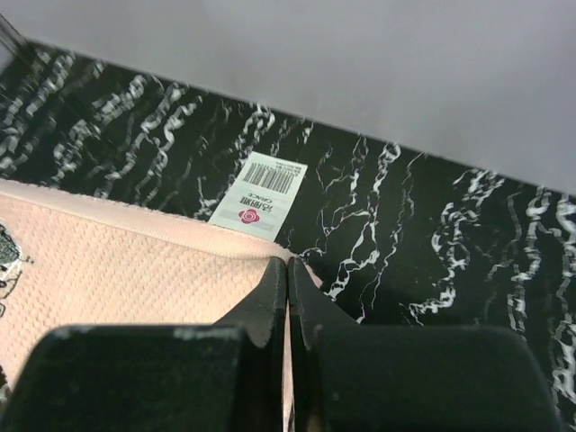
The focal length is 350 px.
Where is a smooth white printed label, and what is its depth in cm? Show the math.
Position in the image: (255, 207)
Edge pixels: (234, 182), (289, 209)
Apparent span = sqrt((289 - 234)^2 + (209 - 182)^2) = 61 px
Physical span: about 9.5 cm
Distance from the camera = focal length * physical span / apparent span = 350 * 9.5 / 61 = 54.5 cm
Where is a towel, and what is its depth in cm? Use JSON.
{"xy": [86, 260], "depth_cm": 17.9}
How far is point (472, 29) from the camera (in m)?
0.342
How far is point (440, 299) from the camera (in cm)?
45.4
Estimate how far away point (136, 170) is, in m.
0.552
